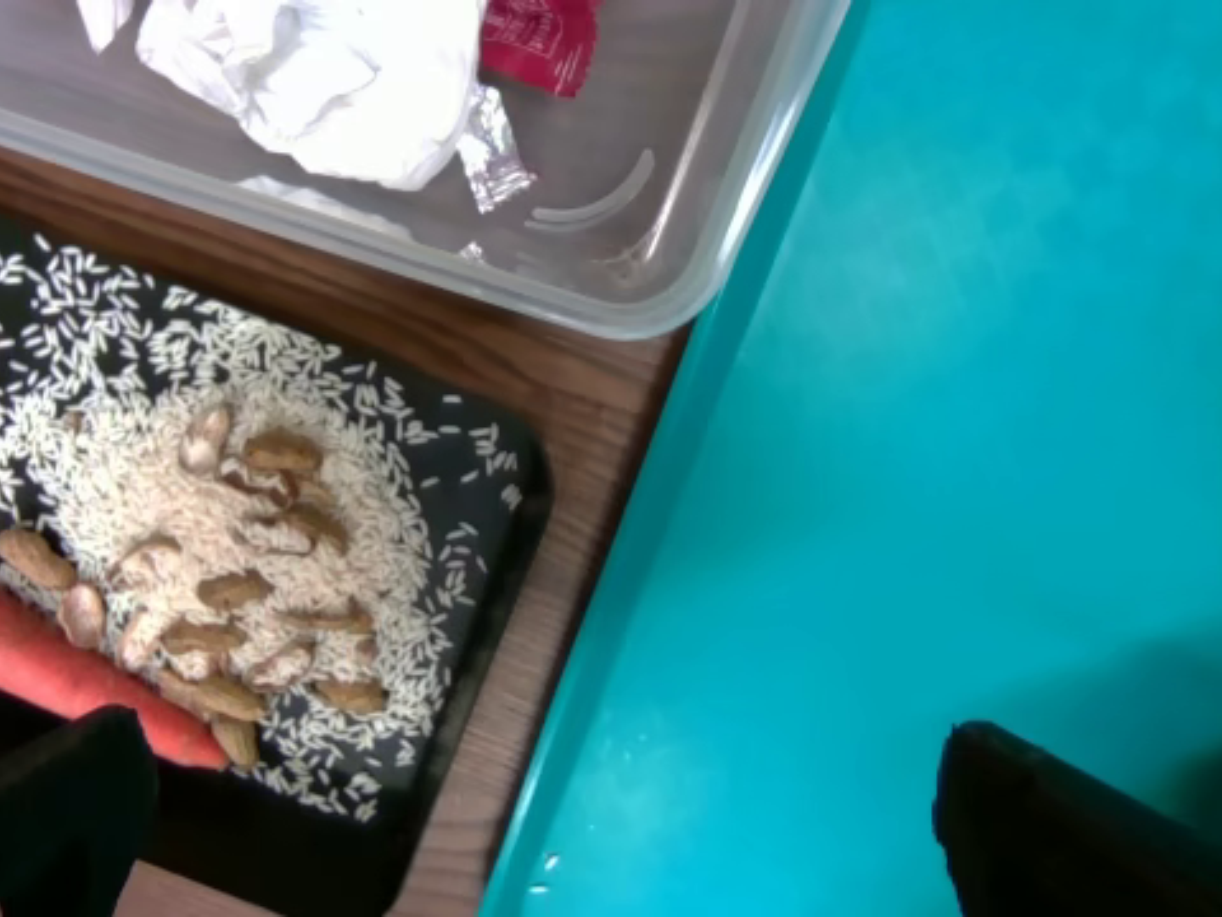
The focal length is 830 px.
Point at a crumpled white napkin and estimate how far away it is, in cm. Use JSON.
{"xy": [329, 75], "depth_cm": 19.9}
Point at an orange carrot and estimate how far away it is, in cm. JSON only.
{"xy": [11, 648], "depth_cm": 28.2}
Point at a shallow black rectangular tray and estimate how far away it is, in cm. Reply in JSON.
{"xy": [492, 485], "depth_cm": 27.2}
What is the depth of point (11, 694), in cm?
28.7
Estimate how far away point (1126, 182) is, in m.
0.235
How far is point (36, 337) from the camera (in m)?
0.273
